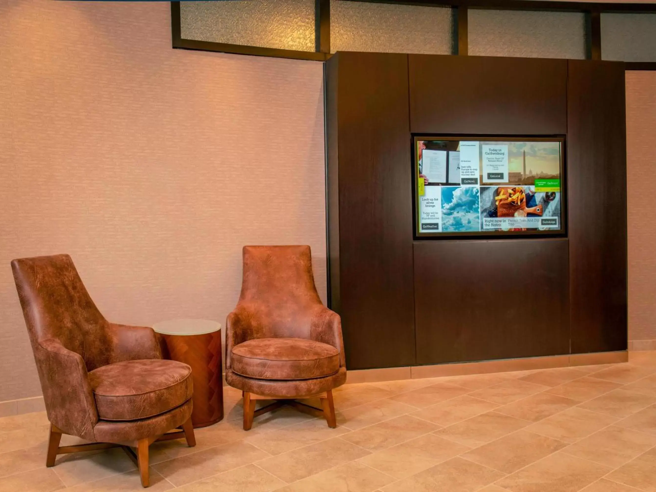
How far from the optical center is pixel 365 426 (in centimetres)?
354

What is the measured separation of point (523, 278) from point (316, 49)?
8.02 ft

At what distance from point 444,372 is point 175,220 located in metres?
2.32

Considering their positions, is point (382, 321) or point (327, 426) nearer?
point (327, 426)

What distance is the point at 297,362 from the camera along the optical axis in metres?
3.45

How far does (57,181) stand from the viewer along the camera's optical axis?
402 cm

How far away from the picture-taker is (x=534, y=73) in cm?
478

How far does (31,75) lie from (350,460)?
121 inches

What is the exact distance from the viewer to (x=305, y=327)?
412 centimetres

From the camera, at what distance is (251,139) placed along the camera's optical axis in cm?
464

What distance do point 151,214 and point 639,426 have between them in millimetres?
3386

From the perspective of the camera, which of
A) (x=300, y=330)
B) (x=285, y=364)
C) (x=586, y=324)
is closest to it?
(x=285, y=364)

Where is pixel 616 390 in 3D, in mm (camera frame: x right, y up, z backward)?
(2007, -1001, -4245)

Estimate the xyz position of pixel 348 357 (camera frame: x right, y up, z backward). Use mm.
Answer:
(149, -823, -4508)

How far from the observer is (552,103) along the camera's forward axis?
15.8 feet

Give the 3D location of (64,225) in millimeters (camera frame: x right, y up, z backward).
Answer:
(-1746, 135, -4052)

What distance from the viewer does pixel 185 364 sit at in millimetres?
3200

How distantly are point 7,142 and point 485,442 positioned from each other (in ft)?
11.1

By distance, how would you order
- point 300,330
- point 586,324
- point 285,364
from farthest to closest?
point 586,324
point 300,330
point 285,364

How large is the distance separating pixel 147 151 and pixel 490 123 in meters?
2.58

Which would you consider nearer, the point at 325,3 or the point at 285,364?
the point at 285,364

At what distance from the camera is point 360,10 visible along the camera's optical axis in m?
4.92
